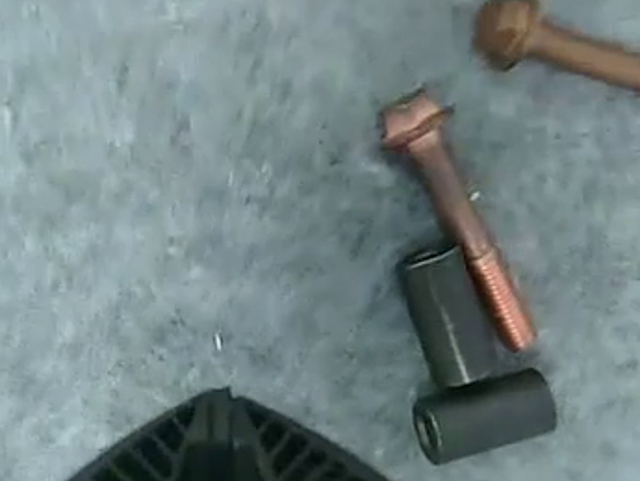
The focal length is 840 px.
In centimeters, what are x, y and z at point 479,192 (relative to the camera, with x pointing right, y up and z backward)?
(4.4, 1.3, -23.4)

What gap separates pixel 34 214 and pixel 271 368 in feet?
0.238

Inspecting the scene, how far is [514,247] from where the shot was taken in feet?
0.775

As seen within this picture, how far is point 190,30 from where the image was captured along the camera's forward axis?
0.216 metres

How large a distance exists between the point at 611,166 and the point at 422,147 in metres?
0.062

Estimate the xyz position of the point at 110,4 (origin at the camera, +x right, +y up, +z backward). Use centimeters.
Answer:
(-5.3, 5.9, -21.1)

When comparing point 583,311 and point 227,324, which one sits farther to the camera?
point 583,311

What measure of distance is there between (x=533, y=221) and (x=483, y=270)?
0.99 inches

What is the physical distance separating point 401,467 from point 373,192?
7.6 centimetres

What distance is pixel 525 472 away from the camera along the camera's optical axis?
23.8 centimetres

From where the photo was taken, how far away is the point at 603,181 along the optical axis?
242mm

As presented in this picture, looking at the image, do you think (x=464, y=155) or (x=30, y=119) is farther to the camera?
(x=464, y=155)

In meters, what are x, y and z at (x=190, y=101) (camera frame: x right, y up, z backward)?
(-0.033, 0.036, -0.216)

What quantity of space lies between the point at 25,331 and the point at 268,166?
2.95 inches

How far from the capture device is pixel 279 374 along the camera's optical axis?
0.726 ft

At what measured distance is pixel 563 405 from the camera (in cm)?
24.0

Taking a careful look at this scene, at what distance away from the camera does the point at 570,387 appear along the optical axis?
0.241 m

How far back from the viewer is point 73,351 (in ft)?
0.687

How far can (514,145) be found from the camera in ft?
0.774

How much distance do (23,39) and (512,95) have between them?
0.130 metres

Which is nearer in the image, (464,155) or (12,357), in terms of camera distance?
(12,357)
